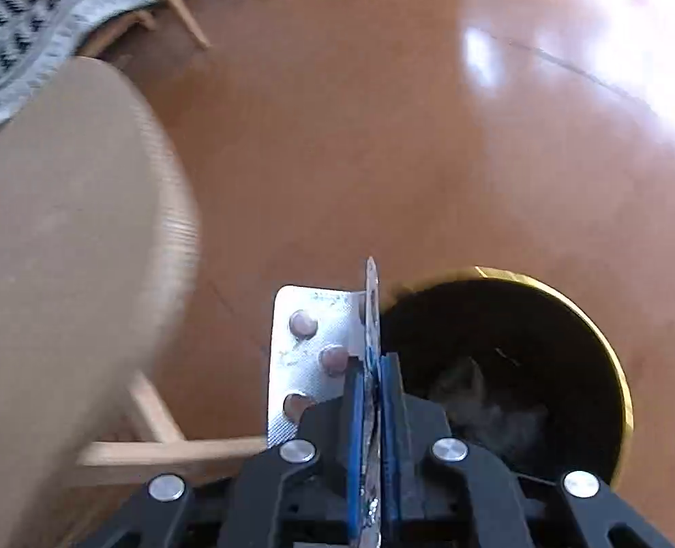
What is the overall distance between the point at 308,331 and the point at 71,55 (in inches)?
47.10

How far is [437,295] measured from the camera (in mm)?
345

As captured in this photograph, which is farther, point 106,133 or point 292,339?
point 106,133

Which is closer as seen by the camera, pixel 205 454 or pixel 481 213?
pixel 205 454

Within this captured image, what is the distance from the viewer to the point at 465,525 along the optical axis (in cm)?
5.9

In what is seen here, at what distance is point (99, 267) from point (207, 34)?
1.378 metres

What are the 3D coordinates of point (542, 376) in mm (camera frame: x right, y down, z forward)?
(229, 117, 421)

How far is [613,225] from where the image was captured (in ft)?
1.760

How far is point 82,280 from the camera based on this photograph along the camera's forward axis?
7.64 inches

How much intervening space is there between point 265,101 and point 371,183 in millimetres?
402

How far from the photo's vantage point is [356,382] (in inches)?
3.95

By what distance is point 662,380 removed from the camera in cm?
42.6

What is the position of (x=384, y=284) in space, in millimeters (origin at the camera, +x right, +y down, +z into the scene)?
(71, 16, 628)

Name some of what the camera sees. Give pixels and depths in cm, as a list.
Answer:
- silver blister pack (302, 354): 13.3 cm
- bin (624, 388): 24.1 cm

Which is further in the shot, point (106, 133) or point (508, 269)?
point (508, 269)

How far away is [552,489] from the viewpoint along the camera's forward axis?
65 millimetres

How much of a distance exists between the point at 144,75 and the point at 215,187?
0.807 meters

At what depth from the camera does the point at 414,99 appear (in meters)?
0.772
